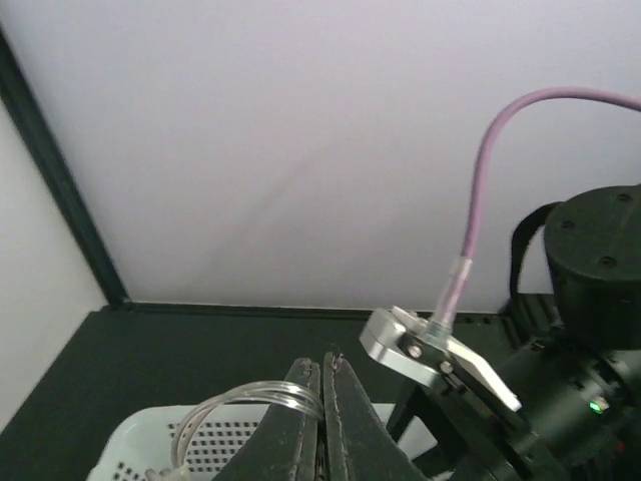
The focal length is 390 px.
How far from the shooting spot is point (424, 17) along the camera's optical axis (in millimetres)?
437

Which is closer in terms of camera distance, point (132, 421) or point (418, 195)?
point (132, 421)

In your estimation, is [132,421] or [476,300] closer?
[132,421]

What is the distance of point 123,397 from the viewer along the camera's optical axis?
55.7 centimetres

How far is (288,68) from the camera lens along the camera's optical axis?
48.2cm

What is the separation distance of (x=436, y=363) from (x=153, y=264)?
0.62 metres

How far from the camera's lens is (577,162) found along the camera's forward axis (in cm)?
53.0

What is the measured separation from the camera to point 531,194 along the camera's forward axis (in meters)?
0.56

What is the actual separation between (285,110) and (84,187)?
1.151 ft

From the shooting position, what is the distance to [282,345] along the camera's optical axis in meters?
0.62

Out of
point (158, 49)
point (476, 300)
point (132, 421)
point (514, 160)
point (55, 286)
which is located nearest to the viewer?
point (132, 421)

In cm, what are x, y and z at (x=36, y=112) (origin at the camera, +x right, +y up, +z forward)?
(-38.8, 17.7, 53.0)

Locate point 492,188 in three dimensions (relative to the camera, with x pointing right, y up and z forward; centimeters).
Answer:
(24.4, 7.8, 56.3)

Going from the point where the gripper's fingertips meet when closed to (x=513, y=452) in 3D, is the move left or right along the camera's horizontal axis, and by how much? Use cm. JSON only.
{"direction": "right", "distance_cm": 8.6}

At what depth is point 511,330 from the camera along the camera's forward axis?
0.64 metres

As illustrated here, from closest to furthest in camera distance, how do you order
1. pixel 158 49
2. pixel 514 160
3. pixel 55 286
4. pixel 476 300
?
pixel 158 49, pixel 514 160, pixel 55 286, pixel 476 300

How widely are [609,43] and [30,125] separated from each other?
2.385 ft

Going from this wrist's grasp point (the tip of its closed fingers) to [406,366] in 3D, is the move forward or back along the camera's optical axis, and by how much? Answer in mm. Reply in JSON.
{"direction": "forward", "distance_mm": 106}

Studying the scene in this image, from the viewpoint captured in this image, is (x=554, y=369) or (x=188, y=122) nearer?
(x=554, y=369)

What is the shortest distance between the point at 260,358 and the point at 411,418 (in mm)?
378

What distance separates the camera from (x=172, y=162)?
0.57m

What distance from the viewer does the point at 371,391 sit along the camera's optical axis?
21.83 inches

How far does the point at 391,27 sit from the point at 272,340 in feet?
1.53

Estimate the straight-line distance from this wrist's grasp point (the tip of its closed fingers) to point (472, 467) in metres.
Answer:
0.13

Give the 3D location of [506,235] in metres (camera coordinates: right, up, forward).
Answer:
(0.287, 0.011, 0.611)

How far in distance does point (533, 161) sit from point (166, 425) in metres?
0.56

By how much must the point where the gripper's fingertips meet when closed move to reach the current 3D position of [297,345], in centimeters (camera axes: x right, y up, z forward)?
(-3.9, -12.7, 52.4)
